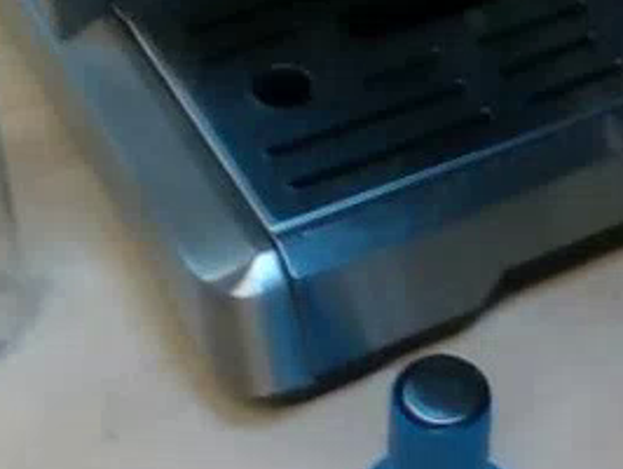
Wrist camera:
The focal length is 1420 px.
Query: How far off is the spot at (43, 334) from whoever took this picture?
Result: The spot at (43, 334) sits 0.448 m from the camera.
Query: Find the depth of the spot at (324, 78).
Result: The spot at (324, 78) is at a depth of 0.440 m.
Query: Now find how far the spot at (307, 392) is from the spot at (361, 390).
Result: The real-world distance between the spot at (361, 390) and the spot at (307, 392) is approximately 0.016 m.
Query: Give the depth of the spot at (19, 404) relative to the camera.
Result: Measured from the camera, the spot at (19, 404) is 0.429 m away.
Query: What's the distance from my viewpoint to the spot at (361, 390)?
Result: The z-distance from the camera to the spot at (361, 390) is 0.426 m.
Query: The spot at (127, 80) is how far from the camera?
Result: In this image, the depth of the spot at (127, 80) is roughly 0.446 m.
Query: Find the depth of the spot at (310, 381).
Result: The estimated depth of the spot at (310, 381) from the camera is 0.406 m.
